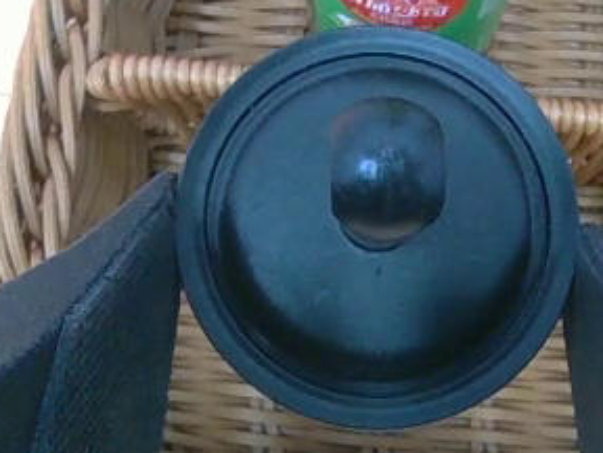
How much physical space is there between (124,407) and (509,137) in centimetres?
7.7

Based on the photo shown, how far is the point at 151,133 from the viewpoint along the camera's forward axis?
0.25m

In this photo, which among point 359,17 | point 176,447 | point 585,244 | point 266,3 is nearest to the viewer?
point 176,447

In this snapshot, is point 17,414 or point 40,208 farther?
point 40,208

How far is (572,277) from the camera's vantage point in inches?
5.07

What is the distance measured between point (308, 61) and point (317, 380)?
0.05 meters

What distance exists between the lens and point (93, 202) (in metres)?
0.22

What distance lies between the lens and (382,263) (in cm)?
13.0

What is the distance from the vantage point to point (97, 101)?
0.693ft

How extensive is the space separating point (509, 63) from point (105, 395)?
7.81 inches

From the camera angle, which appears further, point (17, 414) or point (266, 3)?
point (266, 3)

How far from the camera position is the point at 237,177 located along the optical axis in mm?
133

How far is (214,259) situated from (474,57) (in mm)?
49

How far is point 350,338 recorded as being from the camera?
130mm

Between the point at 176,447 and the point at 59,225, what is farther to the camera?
the point at 59,225

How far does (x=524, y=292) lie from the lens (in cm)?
13.0

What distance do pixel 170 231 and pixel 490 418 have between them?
0.440 ft

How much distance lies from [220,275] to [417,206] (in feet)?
0.13

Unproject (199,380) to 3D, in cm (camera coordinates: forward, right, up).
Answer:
(8.7, -0.9, -1.4)

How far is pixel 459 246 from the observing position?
0.13 m

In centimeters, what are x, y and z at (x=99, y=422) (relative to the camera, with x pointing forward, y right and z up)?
(7.4, -1.5, -1.5)

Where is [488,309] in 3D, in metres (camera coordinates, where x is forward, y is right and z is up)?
(0.130, 0.027, -0.012)

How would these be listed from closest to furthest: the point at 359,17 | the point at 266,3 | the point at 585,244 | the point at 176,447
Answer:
the point at 176,447 → the point at 585,244 → the point at 359,17 → the point at 266,3
